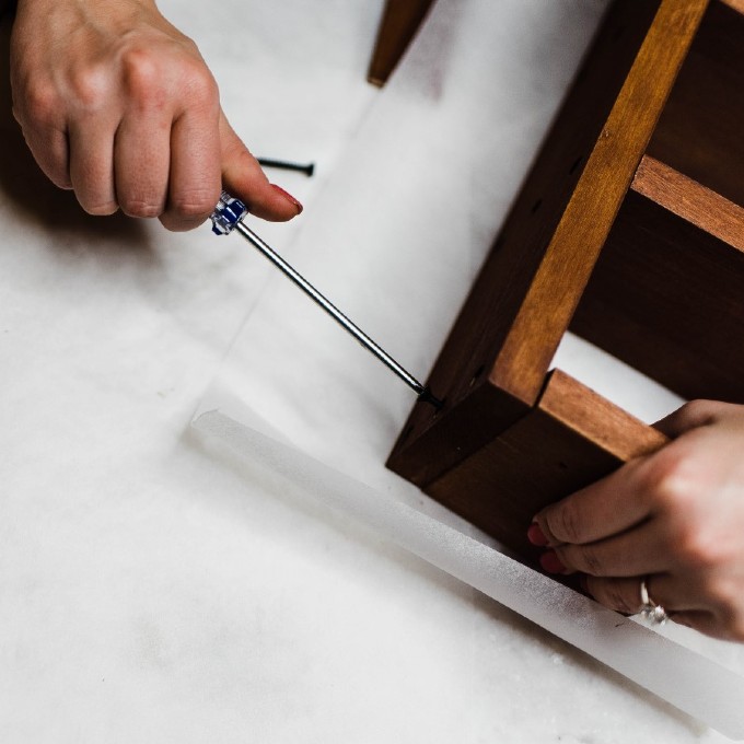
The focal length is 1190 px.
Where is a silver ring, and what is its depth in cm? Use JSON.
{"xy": [651, 607], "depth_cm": 40.6}
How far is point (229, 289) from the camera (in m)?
0.48
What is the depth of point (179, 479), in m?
0.44
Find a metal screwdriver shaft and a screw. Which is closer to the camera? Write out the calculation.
Metal screwdriver shaft: pixel (233, 220), depth ≈ 42.9 cm
Screw: pixel (288, 165), depth ≈ 51.1 cm
Comparison: 42.9 < 51.1
Closer to the camera: metal screwdriver shaft
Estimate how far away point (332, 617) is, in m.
0.43
